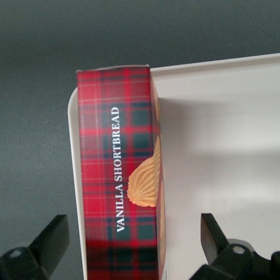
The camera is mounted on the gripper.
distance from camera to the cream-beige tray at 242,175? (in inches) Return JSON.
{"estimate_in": 8.2}
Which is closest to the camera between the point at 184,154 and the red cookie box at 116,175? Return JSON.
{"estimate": "red cookie box at 116,175"}
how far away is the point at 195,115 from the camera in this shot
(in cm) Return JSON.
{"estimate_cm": 21.5}
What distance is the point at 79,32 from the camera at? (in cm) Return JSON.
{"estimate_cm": 23.2}
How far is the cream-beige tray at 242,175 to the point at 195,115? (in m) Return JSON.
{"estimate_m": 0.071}
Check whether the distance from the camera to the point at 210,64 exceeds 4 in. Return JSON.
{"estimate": true}
